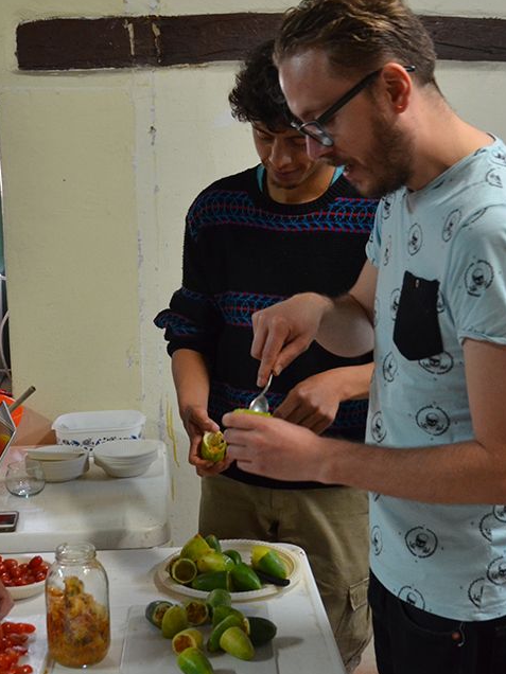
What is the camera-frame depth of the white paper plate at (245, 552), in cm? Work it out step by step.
Opposite edges: (153, 571), (303, 571)
Actual size across the line of sight ≈ 28.7 cm
Size in pixels = 303 - 153 = 150 px
Focal length ≈ 940 px
Distance = focal length · actual size / size in pixels = 940 · 28.7 / 150 = 179.9 cm
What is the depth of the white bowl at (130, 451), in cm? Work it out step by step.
Opposite edges: (92, 451), (159, 448)
Actual size across the line of sight ≈ 17.2 cm
Size in pixels = √((159 - 92)² + (451 - 448)²) = 67 px
Distance = focal length · actual size / size in pixels = 940 · 17.2 / 67 = 241.3 cm
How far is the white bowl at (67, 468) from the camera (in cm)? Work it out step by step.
Opposite edges: (43, 474), (89, 462)
Actual size across the line of sight ≈ 11.9 cm
Size in pixels = √((89 - 43)² + (474 - 462)²) = 48 px
Distance = focal length · actual size / size in pixels = 940 · 11.9 / 48 = 233.0 cm
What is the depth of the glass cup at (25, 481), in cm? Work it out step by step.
Opposite edges: (5, 481), (44, 481)
Actual size across the line of sight ≈ 9.8 cm
Size in pixels = 44 - 5 = 39 px
Distance = focal length · actual size / size in pixels = 940 · 9.8 / 39 = 236.2 cm
